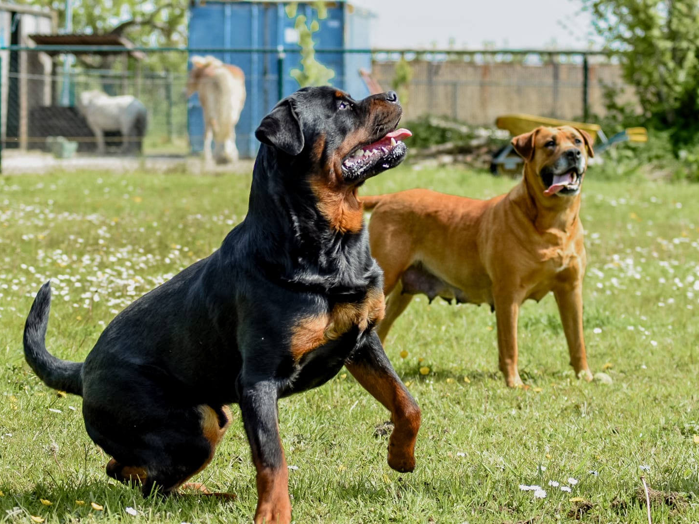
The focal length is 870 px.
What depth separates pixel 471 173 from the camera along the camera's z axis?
1541 centimetres

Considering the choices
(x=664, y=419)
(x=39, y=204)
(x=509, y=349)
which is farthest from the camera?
(x=39, y=204)

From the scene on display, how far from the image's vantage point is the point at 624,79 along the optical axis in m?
19.4

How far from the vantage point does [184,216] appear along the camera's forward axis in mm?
11524

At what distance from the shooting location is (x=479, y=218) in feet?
21.8

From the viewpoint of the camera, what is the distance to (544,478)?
394 cm

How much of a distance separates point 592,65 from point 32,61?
1696cm

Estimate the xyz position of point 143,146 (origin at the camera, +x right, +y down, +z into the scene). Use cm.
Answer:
(-509, -286, 2143)

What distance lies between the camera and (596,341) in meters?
7.04

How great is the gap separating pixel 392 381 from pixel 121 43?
22.4m

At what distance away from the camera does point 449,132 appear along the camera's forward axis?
796 inches

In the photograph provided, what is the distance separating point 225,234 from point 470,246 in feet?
15.1

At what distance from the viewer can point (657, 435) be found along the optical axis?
4.73 meters

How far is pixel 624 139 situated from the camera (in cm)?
1448

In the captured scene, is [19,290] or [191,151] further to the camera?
[191,151]

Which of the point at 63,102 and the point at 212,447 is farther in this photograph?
the point at 63,102

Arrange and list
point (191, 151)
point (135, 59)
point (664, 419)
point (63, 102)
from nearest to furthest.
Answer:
point (664, 419) < point (191, 151) < point (63, 102) < point (135, 59)

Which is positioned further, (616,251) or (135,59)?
(135,59)

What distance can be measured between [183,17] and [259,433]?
116 feet

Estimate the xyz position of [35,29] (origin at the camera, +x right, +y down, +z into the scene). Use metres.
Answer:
(-9.38, -6.94, 25.87)

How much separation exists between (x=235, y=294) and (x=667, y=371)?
12.3 ft

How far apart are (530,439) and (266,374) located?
1900 mm

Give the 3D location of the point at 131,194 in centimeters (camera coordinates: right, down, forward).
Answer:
(-345, -107, 1369)
